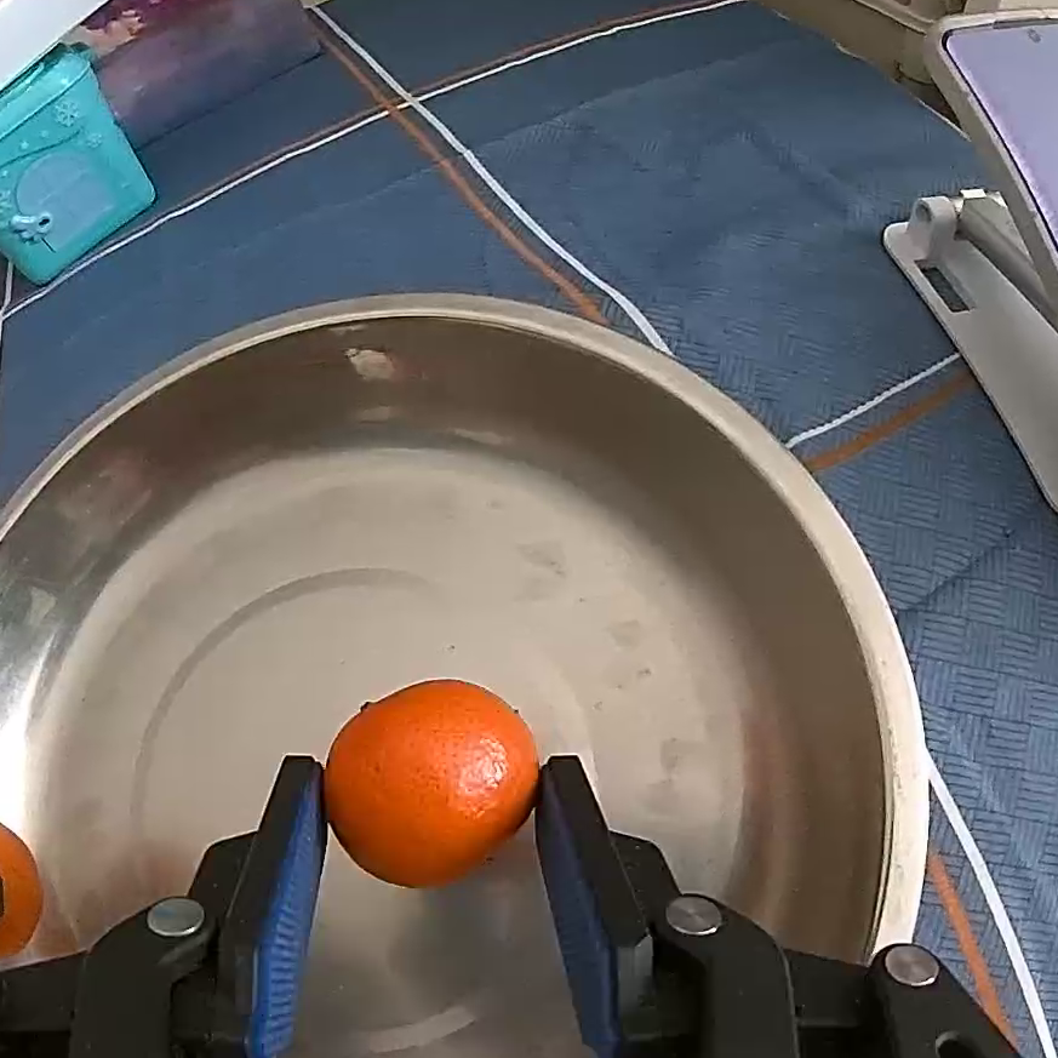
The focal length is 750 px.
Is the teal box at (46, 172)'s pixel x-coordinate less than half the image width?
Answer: yes
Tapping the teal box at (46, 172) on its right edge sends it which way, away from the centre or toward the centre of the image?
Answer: away from the centre
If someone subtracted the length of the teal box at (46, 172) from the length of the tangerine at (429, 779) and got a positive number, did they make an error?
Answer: yes
